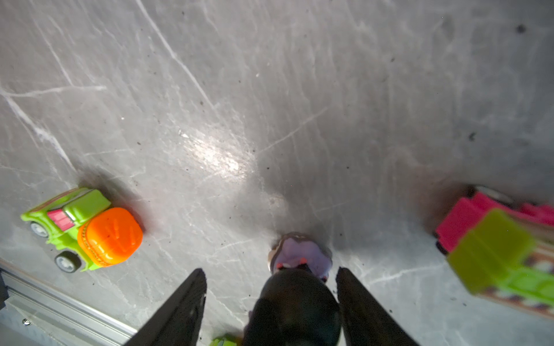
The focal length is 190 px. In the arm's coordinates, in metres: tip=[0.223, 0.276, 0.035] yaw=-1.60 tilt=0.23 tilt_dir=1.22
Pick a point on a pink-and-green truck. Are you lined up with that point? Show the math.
Pink-and-green truck: pixel (494, 240)
Where the gripper would land: (268, 278)
Gap right in the image ≈ 0.074 m
Gap up in the image ≈ 0.040 m
Image right, in the arm's axes = (cos(yaw), sin(yaw)) = (cos(-1.60), sin(-1.60)) = (-0.029, -1.000)
Image up, in the arm's axes = (-sin(yaw), cos(yaw)) = (1.000, -0.029)
Move = gap right × image right + gap up × image up = 0.074 × (-0.029, -1.000) + 0.040 × (1.000, -0.029) = (0.038, -0.075) m
Target = tip + move = (0.223, 0.276) + (0.038, -0.075) = (0.261, 0.201) m
Distance to move = √(0.038² + (-0.075)²) = 0.084 m
Lined up (within 0.02 m)? 0.084 ≥ 0.02, so no
